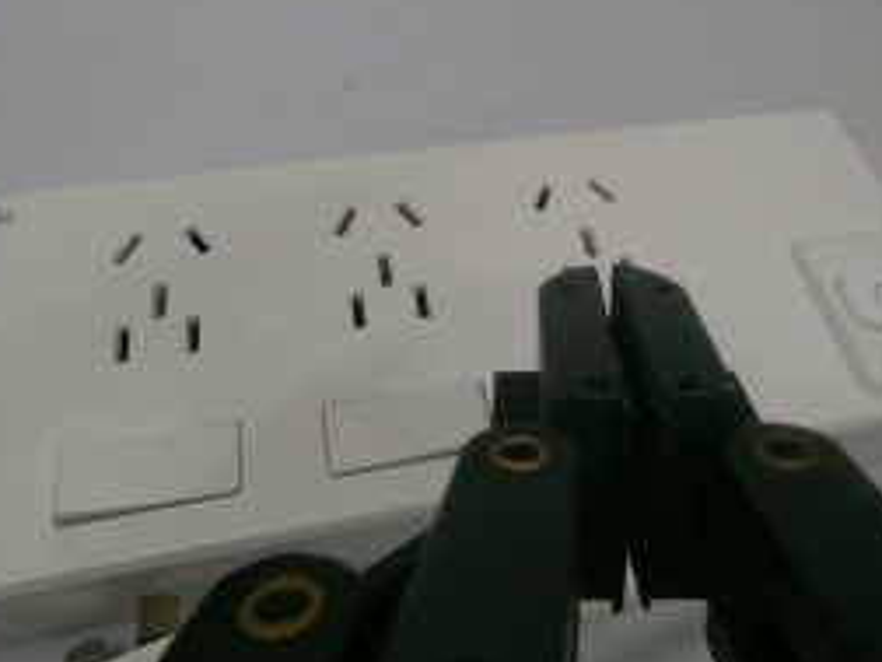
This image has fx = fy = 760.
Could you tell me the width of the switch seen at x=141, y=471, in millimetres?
13 mm

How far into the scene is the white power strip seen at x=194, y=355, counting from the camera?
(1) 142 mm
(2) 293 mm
1

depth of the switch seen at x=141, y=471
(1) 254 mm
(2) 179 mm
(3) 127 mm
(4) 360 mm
3

